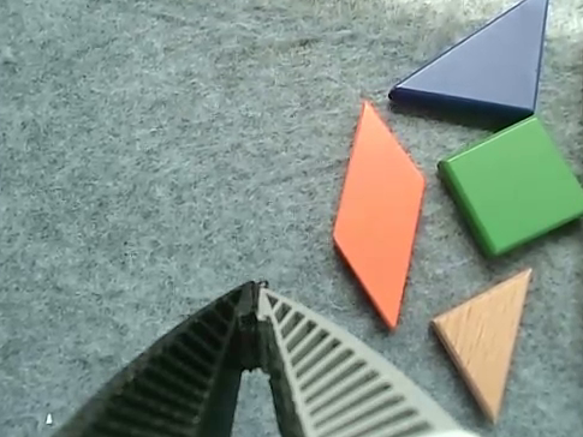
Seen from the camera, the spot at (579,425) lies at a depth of 0.167 m.
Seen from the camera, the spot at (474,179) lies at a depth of 0.174 m.
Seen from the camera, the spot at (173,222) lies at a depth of 0.187 m.
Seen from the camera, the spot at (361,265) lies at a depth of 0.170 m.
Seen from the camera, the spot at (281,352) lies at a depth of 0.106 m.
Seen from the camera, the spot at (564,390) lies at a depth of 0.169 m.
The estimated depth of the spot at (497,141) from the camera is 0.176 m.
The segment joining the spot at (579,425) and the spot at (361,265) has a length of 0.082 m.
